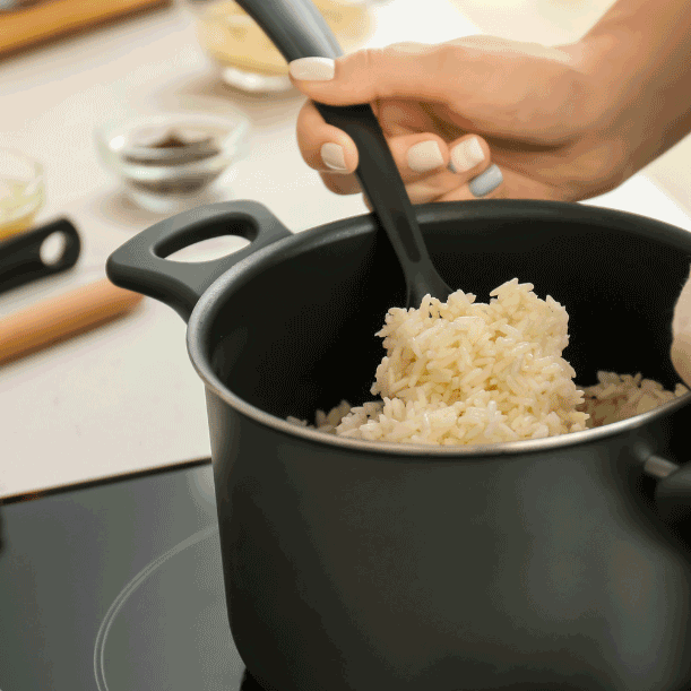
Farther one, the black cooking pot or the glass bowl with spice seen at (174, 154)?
glass bowl with spice

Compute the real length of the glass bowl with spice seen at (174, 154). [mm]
81

